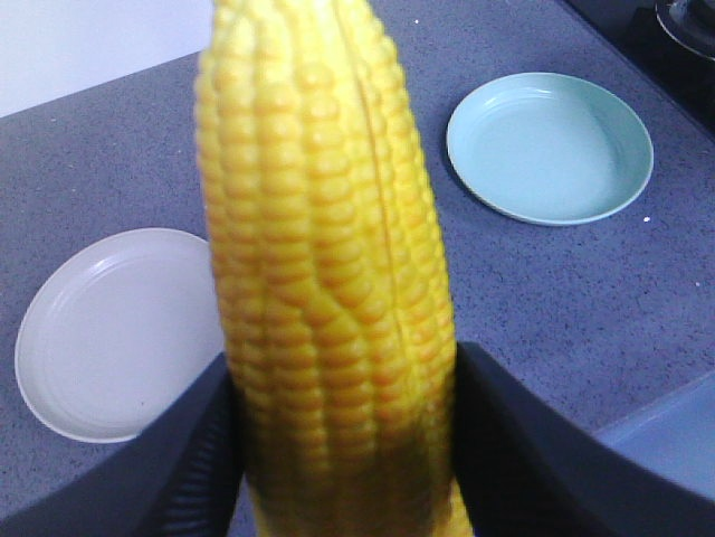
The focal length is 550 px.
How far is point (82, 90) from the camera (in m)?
0.642
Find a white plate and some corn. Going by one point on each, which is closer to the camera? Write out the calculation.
White plate: pixel (120, 330), depth: about 47.1 cm
Corn: pixel (329, 251), depth: about 8.7 cm
Comparison: 8.7 < 47.1
Closer to the camera: corn
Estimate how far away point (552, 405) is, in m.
0.418
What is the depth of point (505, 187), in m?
0.524
